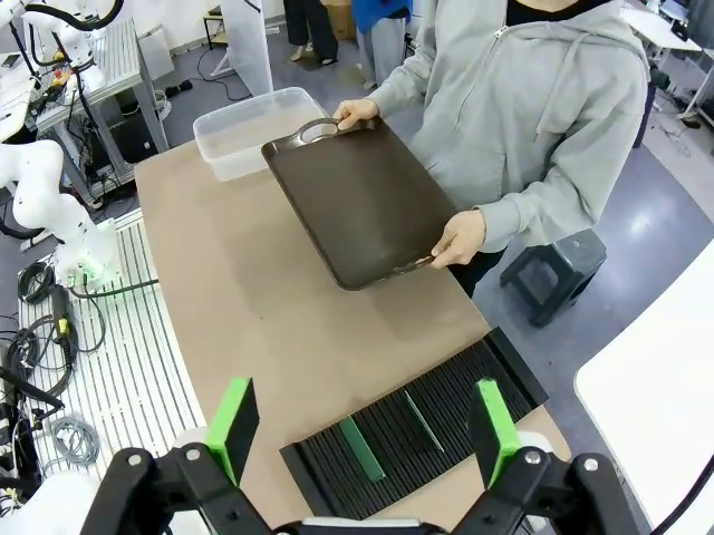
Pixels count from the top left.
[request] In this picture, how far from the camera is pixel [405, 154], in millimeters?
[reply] approx. 816 mm
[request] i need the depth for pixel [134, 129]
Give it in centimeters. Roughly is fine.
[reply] approx. 204 cm
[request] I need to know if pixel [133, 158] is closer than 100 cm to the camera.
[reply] no
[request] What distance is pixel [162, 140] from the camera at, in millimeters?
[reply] approx. 1965 mm
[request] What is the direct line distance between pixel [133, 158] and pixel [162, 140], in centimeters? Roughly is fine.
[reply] approx. 23 cm
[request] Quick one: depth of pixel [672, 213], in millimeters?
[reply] approx. 2202 mm
